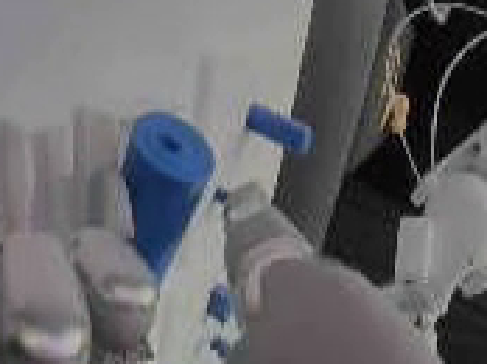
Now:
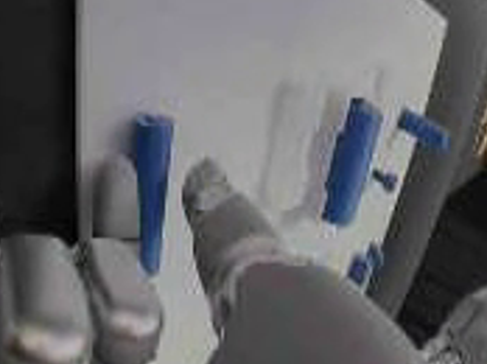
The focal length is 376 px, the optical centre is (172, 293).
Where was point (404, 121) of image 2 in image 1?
[256, 123]
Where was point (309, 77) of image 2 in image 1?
[59, 107]
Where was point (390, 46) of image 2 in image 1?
[221, 31]
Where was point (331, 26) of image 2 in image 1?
[92, 24]
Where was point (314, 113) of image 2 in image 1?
[85, 153]
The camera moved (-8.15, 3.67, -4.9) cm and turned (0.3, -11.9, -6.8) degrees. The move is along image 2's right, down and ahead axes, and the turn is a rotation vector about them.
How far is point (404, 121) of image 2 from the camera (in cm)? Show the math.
Same point in image 1: (256, 123)
Lens distortion: too large to triangulate
Depth by eye ~ 26.9 cm
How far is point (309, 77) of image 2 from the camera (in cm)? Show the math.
Same point in image 1: (59, 107)
Lens distortion: too large to triangulate
Depth by eye ~ 18.3 cm
